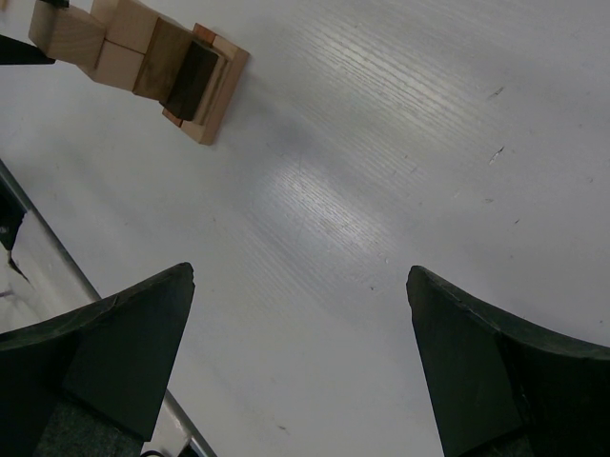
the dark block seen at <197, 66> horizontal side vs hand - left
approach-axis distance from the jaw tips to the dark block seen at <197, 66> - 7.9 in
